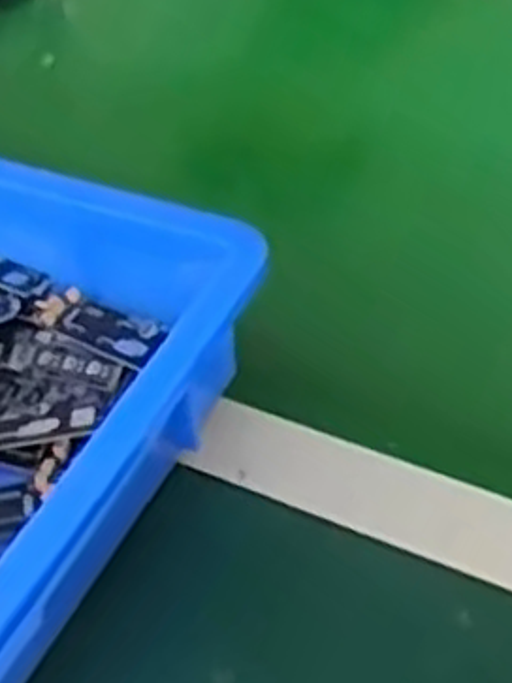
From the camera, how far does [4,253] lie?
58.0cm

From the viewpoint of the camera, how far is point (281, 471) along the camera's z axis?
0.51 m

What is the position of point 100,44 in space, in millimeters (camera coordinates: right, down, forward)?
(-190, -362, 1468)

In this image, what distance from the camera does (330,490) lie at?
50.1 centimetres

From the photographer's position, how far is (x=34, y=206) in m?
0.56

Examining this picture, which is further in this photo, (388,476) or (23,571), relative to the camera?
(388,476)

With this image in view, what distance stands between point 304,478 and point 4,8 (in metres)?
0.46

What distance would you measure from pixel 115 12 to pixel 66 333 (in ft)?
3.15

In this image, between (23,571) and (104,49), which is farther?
(104,49)

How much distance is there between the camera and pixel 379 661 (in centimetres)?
45.0

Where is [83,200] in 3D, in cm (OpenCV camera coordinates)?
(-7.9, -6.5, 55.3)

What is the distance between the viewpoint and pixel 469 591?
0.47m

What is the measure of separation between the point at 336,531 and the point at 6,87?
49.7 cm

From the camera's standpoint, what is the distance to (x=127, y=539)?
48.8cm

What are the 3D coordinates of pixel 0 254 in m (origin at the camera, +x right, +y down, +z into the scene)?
(-0.122, -0.041, 0.577)

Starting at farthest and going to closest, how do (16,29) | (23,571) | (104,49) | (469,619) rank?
(104,49) > (16,29) > (469,619) > (23,571)

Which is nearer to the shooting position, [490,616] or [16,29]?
[490,616]

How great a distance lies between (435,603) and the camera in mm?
466

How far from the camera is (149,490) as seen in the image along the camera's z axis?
19.33 inches

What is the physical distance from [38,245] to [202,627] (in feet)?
0.67

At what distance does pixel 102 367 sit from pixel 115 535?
8.4cm

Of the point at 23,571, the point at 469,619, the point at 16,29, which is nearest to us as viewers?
the point at 23,571

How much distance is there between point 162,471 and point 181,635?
0.221ft
